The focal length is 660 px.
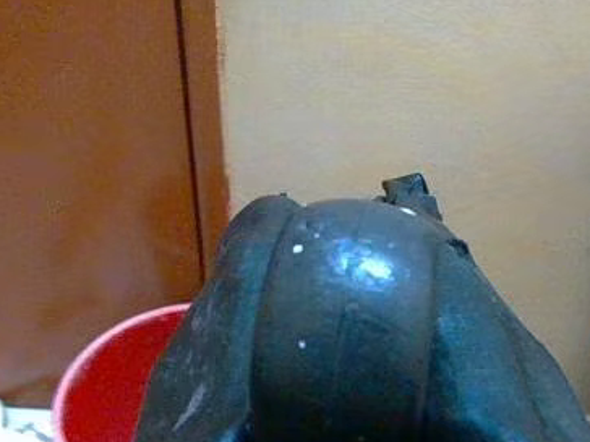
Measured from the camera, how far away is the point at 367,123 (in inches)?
26.34

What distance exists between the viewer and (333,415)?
2.29 inches

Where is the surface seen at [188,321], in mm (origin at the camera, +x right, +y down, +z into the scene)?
(-11, 11, 71)

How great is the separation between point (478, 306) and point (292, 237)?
20mm

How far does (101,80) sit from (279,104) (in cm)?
18.5

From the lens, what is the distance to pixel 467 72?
2.053ft

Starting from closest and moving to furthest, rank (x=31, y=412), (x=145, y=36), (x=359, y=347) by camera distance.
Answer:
(x=359, y=347) → (x=145, y=36) → (x=31, y=412)

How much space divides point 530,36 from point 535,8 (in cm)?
2.6

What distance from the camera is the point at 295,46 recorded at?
0.627 meters

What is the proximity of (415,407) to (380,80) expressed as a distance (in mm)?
605

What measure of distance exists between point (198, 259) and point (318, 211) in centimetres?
73.4

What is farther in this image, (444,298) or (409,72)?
(409,72)

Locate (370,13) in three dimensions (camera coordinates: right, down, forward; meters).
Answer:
(0.071, -0.195, 0.601)

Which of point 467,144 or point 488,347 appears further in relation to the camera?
point 467,144

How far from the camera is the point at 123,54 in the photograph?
63.9 centimetres

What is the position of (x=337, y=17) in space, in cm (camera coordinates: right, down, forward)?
(4.1, -19.3, 60.5)

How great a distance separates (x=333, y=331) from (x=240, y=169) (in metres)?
0.668

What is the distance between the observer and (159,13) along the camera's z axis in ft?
2.001

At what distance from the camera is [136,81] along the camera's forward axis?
25.85 inches

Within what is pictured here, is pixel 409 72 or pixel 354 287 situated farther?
pixel 409 72

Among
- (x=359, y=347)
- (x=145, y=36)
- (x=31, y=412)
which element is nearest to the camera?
(x=359, y=347)

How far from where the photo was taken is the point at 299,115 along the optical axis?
0.672 meters

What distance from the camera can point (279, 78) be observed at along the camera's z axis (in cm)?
65.0
